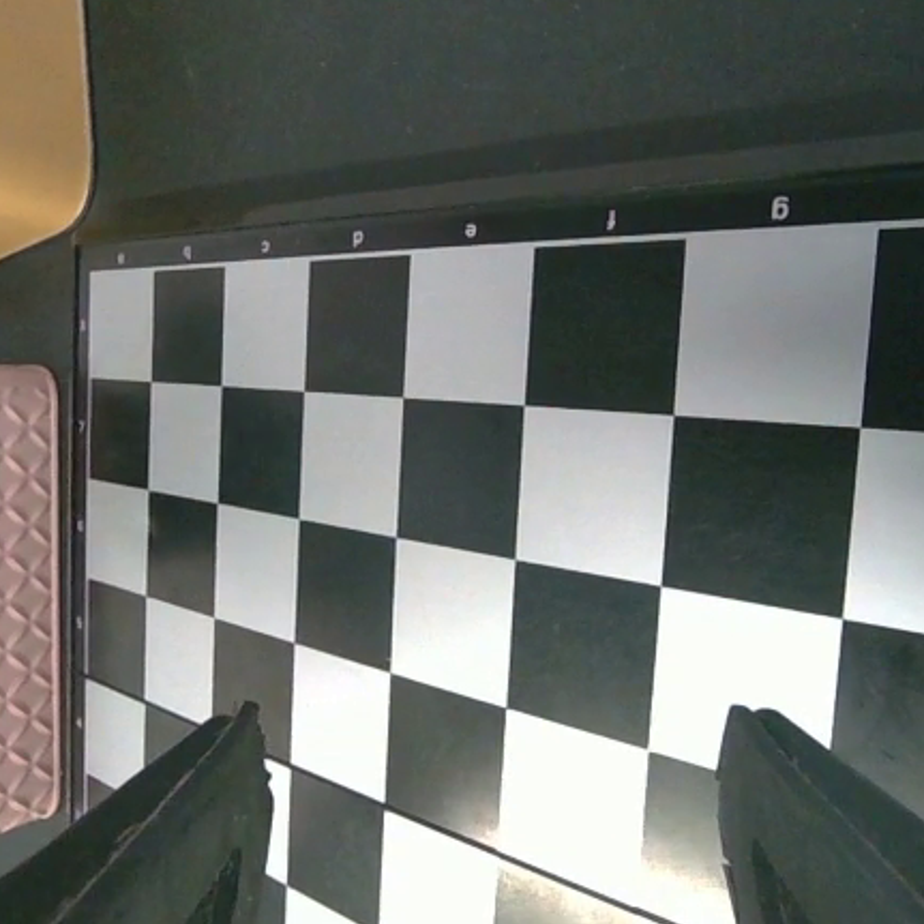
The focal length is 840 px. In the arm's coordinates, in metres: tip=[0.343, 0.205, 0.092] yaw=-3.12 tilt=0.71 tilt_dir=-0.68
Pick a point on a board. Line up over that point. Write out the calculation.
Board: pixel (500, 494)
Where the gripper would land: (697, 641)
Offset right in the picture ≈ -0.041 m
Offset up in the picture ≈ 0.026 m
Picture right, in the arm's axes = (cos(yaw), sin(yaw)) = (cos(-3.12), sin(-3.12)) = (-1.000, -0.022)
Picture up, in the arm's axes = (-sin(yaw), cos(yaw)) = (0.022, -1.000)
Move = offset right × picture right + offset up × picture up = -0.041 × (-1.000, -0.022) + 0.026 × (0.022, -1.000) = (0.042, -0.025) m
New position = tip + move = (0.343, 0.205) + (0.042, -0.025) = (0.385, 0.180) m
Length of the move = √(0.042² + (-0.025)²) = 0.049 m
Already lined up (within 0.02 m)? 0.049 ≥ 0.02, so no
